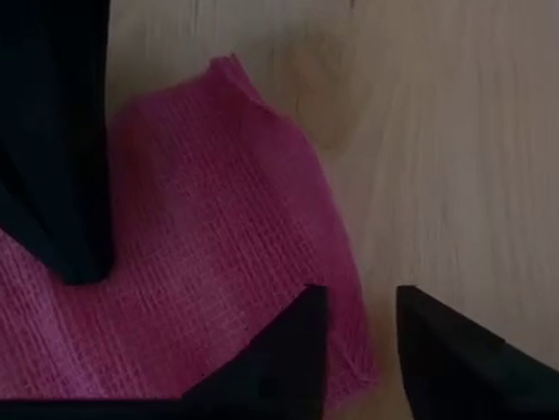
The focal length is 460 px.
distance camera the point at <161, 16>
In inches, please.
5.8 in
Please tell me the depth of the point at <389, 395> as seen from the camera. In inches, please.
4.4 in
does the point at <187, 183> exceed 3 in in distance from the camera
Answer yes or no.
Yes
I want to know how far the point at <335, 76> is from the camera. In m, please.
0.138 m
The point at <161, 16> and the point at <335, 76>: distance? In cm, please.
5.8 cm
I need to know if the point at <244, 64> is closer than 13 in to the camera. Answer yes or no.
Yes
